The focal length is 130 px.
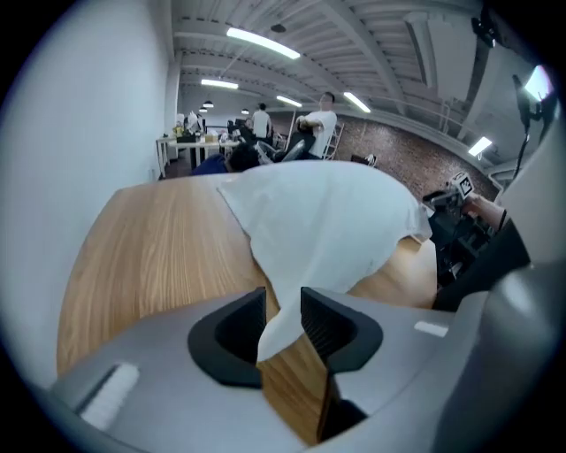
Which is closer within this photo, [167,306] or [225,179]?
[167,306]

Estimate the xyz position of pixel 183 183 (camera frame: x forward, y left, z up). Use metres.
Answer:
(0.390, 0.339, 0.142)

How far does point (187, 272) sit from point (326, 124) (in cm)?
197.6

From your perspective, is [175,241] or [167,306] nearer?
[167,306]

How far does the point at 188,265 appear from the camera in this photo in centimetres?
17.8

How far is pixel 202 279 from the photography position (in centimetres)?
16.7

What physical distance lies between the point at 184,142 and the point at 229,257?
187.3 cm

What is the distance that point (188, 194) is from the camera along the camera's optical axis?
1.112 feet

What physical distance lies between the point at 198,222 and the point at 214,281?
148 millimetres

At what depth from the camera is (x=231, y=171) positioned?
1.001 m

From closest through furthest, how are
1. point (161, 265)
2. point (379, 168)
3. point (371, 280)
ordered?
point (161, 265) → point (371, 280) → point (379, 168)

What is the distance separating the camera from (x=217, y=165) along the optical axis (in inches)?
37.86

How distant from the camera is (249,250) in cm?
22.8

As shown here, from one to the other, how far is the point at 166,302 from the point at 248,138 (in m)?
3.780

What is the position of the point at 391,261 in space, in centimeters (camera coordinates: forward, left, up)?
(28.8, -28.9, -9.8)

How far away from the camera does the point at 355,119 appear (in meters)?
3.987

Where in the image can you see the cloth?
[327, 221]

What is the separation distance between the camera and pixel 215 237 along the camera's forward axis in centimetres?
23.5
